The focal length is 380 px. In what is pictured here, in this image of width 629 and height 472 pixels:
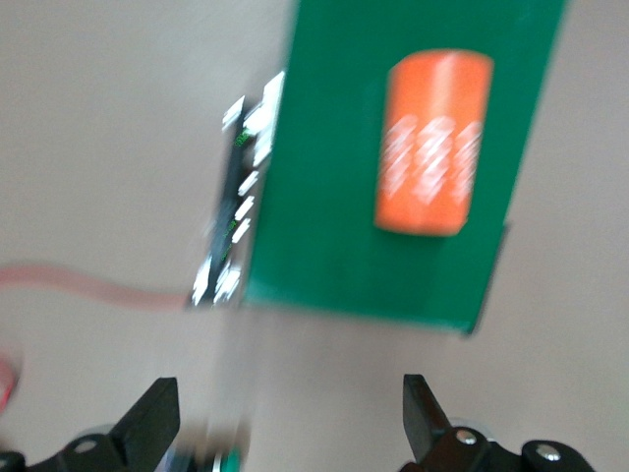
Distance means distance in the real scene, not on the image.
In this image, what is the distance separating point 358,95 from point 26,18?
0.743ft

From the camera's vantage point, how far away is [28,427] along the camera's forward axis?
1.009 ft

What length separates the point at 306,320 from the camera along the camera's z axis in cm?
30.9

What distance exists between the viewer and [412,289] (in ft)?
0.777

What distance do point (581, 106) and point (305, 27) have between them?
23.1cm

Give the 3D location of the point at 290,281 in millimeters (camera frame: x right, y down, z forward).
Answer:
(-16, 25, 230)

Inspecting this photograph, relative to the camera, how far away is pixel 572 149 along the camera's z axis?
30.0 cm

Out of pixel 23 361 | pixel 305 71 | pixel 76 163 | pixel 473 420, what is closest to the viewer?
pixel 305 71

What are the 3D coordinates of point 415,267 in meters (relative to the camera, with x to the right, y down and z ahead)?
(0.060, 0.017, 0.233)

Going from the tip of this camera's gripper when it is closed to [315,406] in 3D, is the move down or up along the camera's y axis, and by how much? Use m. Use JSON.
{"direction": "down", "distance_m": 0.081}

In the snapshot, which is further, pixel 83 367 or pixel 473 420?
pixel 473 420

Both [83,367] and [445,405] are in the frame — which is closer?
[83,367]

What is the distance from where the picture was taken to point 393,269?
0.233m

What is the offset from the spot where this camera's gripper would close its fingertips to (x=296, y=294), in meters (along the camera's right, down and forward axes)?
(-0.003, -0.029, 0.068)

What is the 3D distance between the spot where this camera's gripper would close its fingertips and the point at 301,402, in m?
0.177

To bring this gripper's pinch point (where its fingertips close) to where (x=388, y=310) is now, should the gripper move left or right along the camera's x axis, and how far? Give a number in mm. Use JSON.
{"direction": "right", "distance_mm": 55}

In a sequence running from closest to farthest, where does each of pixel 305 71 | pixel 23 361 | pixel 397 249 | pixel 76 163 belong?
pixel 305 71, pixel 397 249, pixel 76 163, pixel 23 361

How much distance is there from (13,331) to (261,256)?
220 millimetres

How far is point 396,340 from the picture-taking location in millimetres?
320

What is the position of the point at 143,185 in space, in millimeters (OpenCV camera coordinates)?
(-127, -40, 276)

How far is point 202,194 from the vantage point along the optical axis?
281mm

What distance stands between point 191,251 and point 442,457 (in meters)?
0.237

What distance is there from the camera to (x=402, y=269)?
233 mm

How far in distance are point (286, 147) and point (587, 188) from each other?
10.06 inches

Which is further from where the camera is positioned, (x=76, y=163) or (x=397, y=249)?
(x=76, y=163)

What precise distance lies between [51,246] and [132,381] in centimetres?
12.2

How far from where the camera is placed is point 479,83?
0.192m
